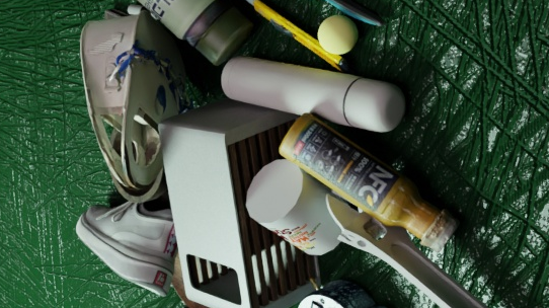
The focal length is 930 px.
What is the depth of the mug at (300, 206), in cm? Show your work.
Opposite edges: (254, 177), (341, 241)
Actual size across the view ~ 11.7 cm
Size in pixels = sqrt((341 - 254)**2 + (241 - 177)**2) = 108 px
Depth = focal length * actual size / size in pixels = 930 * 11.7 / 108 = 100.8 cm
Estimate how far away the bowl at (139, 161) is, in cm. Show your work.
Opposite edges: (134, 120), (139, 202)
Actual size across the view ~ 11.1 cm
Size in pixels = sqrt((139 - 134)**2 + (202 - 120)**2) = 82 px
Depth = focal length * actual size / size in pixels = 930 * 11.1 / 82 = 125.9 cm
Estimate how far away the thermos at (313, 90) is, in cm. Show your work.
Opposite edges: (221, 73), (404, 112)
Actual size across the view ~ 20.0 cm
Size in pixels = sqrt((404 - 221)**2 + (112 - 73)**2) = 187 px
Depth = focal length * actual size / size in pixels = 930 * 20.0 / 187 = 99.5 cm
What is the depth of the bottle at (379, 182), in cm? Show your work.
Opposite edges: (288, 129), (448, 240)
Actual size across the view ~ 19.6 cm
Size in pixels = sqrt((448 - 288)**2 + (240 - 129)**2) = 195 px
Depth = focal length * actual size / size in pixels = 930 * 19.6 / 195 = 93.5 cm
